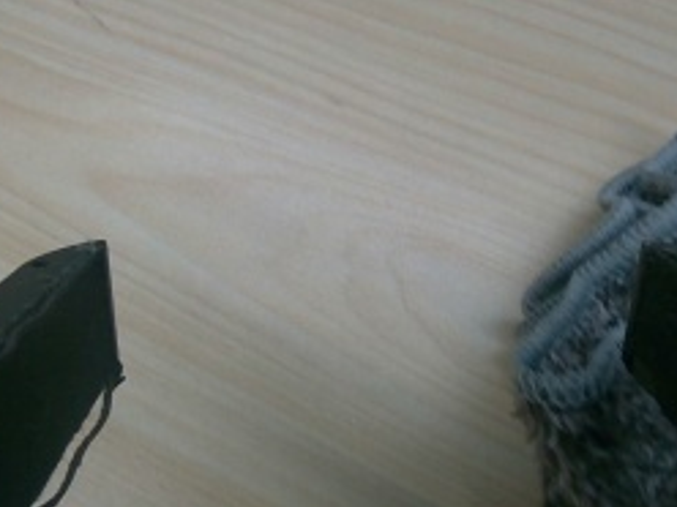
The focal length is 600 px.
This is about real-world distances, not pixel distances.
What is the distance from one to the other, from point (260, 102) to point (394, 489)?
0.116 m

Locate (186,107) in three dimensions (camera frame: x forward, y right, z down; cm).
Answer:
(18.0, -4.7, -4.5)

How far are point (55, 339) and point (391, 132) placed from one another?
0.129 meters

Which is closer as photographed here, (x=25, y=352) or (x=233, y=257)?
(x=25, y=352)

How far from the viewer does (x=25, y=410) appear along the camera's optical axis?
0.066 meters

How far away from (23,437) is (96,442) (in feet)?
0.260

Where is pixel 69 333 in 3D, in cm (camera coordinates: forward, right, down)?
(7.5, -3.4, 1.0)

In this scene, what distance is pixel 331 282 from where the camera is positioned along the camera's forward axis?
15.9 cm

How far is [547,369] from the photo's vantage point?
4.85 inches

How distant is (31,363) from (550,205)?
0.476 feet

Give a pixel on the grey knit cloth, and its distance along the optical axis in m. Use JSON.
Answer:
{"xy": [607, 470], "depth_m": 0.107}

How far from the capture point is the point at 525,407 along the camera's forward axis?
5.42 inches

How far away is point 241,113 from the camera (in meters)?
0.180

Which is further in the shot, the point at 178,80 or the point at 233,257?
the point at 178,80

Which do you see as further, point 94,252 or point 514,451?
point 514,451

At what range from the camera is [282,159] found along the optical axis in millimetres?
174

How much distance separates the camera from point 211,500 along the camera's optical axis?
0.136 meters

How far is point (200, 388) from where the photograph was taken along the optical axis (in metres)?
0.145
